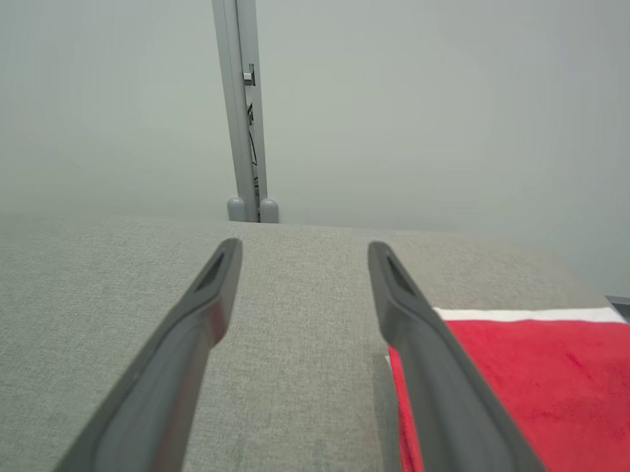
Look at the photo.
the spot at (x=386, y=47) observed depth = 0.496 m
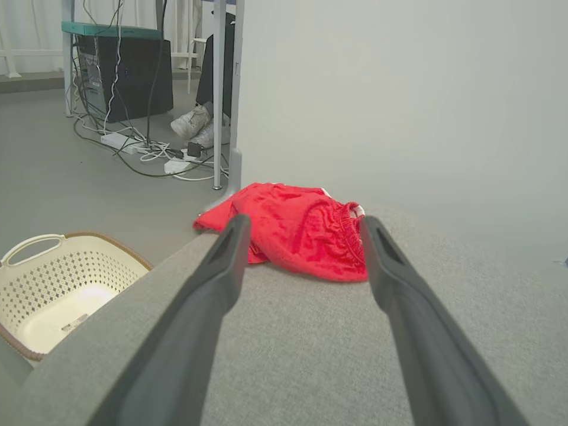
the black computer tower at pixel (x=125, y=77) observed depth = 1.860 m
